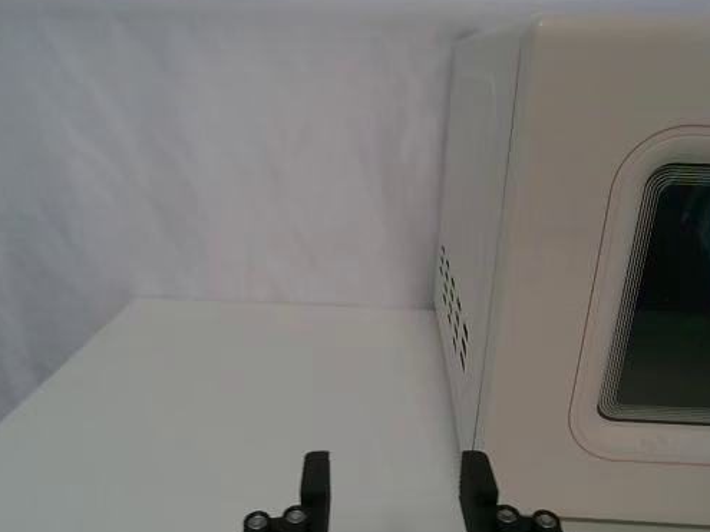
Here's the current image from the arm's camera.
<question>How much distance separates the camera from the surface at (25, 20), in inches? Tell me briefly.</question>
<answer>Approximately 19.3 inches.</answer>
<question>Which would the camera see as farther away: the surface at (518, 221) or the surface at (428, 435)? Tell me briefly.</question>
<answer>It would be the surface at (428, 435).</answer>
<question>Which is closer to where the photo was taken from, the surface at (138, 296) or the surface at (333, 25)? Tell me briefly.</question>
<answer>The surface at (333, 25), by the look of it.</answer>
